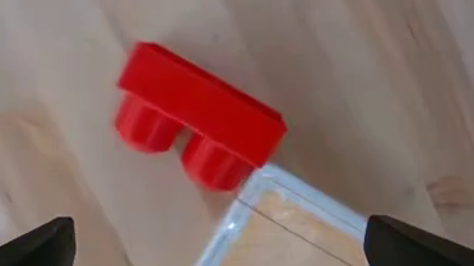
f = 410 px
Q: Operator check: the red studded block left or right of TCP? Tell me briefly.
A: Hmm, left.
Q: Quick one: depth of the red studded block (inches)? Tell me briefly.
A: Maybe 6.0 in.
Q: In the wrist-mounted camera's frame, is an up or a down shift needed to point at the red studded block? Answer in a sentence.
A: It's up.
